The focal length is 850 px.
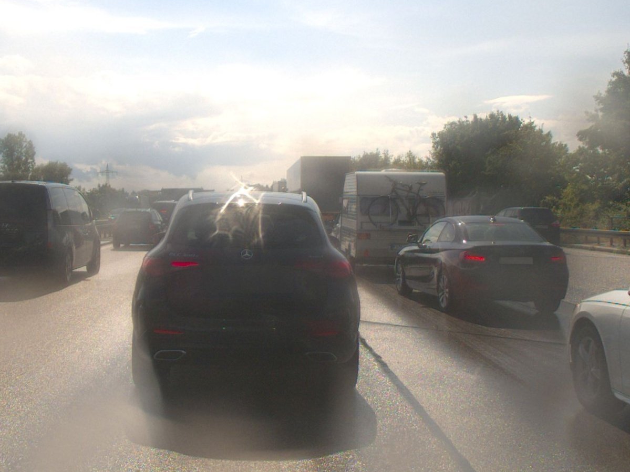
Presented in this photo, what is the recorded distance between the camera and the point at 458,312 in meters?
12.9

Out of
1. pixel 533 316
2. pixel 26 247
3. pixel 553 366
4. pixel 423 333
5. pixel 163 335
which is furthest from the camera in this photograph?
pixel 26 247

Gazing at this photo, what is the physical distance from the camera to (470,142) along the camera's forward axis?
218 ft

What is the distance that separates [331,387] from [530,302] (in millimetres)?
7096

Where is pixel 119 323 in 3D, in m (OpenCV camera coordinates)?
(-2.65, 1.13, 11.39)

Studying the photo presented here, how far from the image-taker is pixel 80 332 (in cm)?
1039

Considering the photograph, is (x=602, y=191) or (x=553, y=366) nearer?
(x=553, y=366)

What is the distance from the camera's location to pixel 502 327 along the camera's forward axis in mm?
11574

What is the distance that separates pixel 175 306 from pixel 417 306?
8.41m

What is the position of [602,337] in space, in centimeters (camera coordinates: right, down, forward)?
(219, 74, 670)

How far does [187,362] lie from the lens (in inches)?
245

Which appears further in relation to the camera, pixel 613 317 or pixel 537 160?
pixel 537 160

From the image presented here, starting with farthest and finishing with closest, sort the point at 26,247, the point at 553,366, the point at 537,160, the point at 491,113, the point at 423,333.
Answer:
the point at 491,113, the point at 537,160, the point at 26,247, the point at 423,333, the point at 553,366

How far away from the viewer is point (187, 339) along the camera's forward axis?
6.33 meters

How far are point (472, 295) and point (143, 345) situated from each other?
23.8 ft

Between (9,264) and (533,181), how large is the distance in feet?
170

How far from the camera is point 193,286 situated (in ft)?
20.6

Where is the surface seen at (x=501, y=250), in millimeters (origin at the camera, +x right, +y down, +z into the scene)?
(2664, 190, 12405)

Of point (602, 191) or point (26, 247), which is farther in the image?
point (602, 191)

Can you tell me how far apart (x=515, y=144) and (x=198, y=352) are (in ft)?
184

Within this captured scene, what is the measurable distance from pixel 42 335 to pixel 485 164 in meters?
56.9

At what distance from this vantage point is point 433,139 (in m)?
72.6

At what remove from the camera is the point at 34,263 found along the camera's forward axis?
49.6ft
